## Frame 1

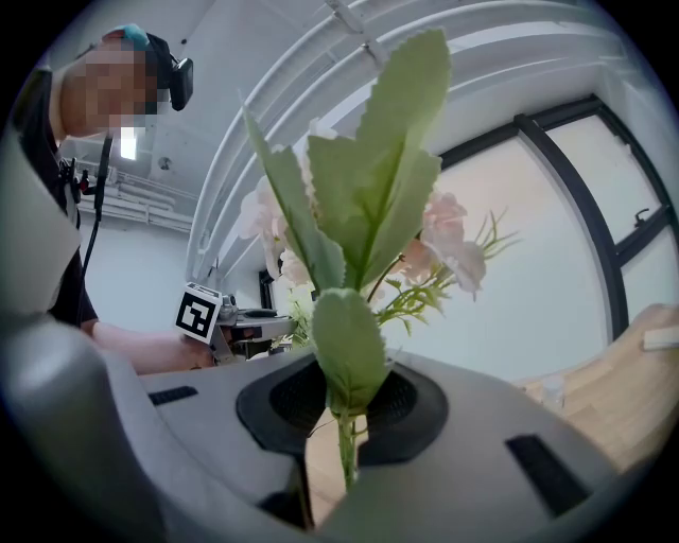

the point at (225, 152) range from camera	25.4 inches
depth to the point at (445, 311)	28.1 inches
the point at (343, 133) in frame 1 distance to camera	29.2 inches
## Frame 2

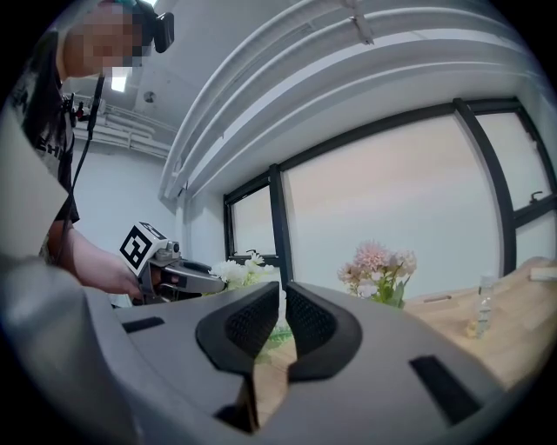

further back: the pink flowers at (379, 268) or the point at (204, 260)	the point at (204, 260)
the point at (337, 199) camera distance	36.0 inches
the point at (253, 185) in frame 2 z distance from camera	54.7 inches
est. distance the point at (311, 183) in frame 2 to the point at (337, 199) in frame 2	10.3 inches
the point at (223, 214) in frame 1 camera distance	42.1 inches
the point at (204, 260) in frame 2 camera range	61.9 inches
